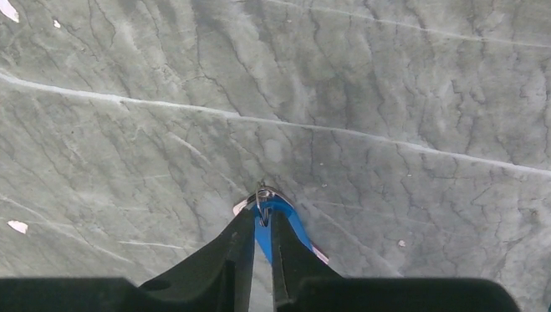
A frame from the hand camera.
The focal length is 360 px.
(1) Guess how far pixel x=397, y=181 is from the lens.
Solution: 14.2 cm
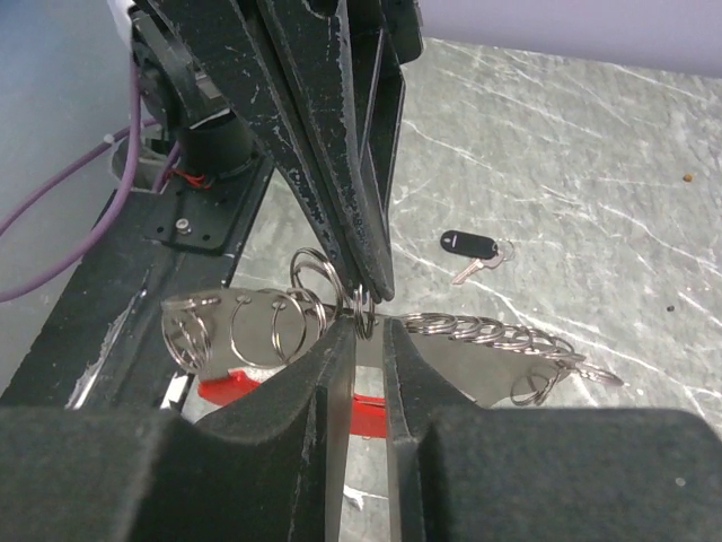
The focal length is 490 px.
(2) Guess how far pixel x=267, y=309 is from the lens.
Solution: 15.2 cm
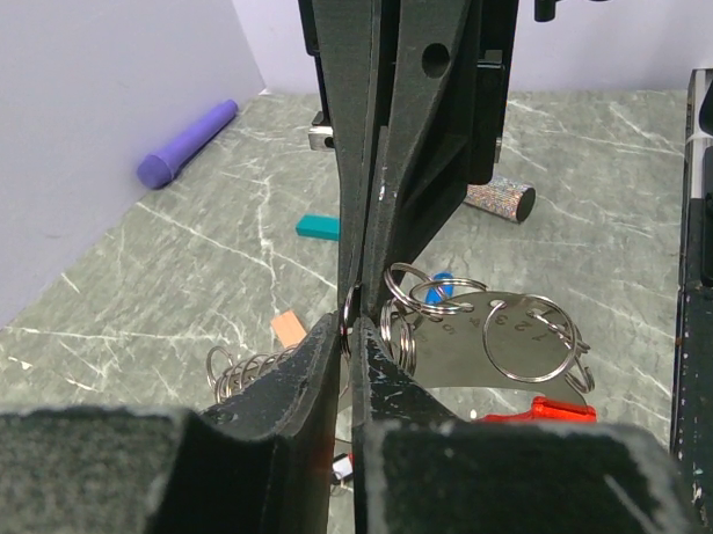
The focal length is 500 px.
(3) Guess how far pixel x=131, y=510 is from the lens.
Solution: 3.1 cm
